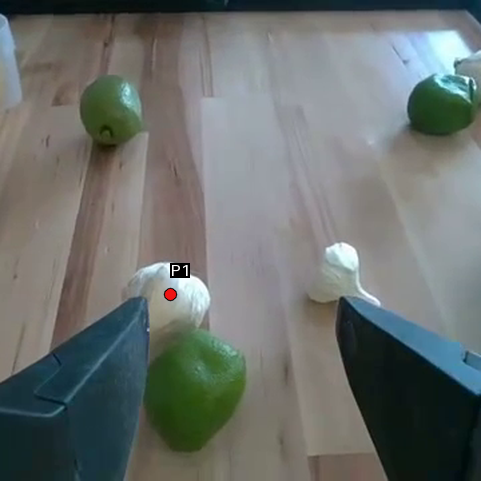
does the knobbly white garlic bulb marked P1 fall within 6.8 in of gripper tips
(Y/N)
Y
